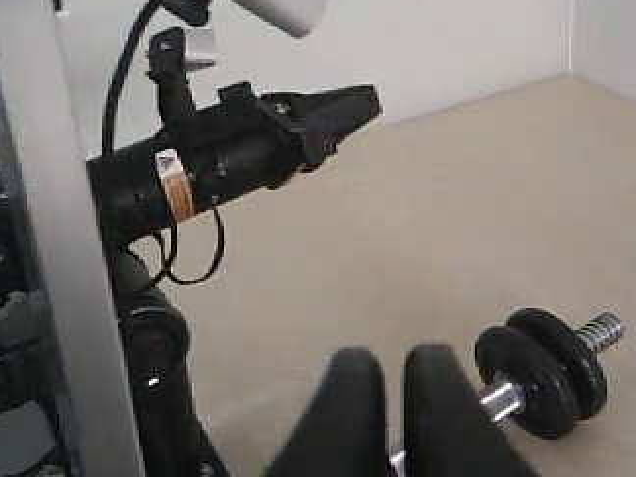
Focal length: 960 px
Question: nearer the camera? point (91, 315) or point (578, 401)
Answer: Point (91, 315).

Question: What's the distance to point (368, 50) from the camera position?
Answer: 1.155 meters.

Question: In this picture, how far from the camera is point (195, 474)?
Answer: 0.669 meters.

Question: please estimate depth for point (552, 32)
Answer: 1.272 meters.

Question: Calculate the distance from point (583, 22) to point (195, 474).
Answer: 0.846 meters.

